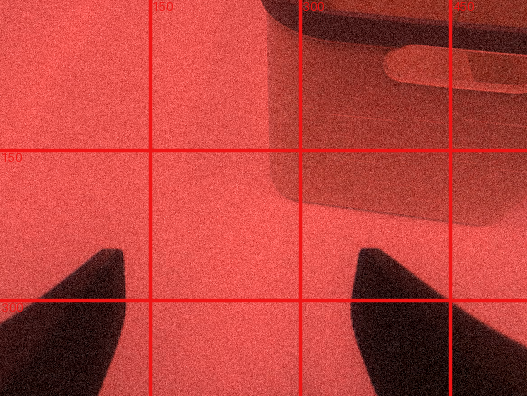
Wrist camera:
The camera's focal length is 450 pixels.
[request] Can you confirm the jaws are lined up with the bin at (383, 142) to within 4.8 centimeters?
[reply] No.
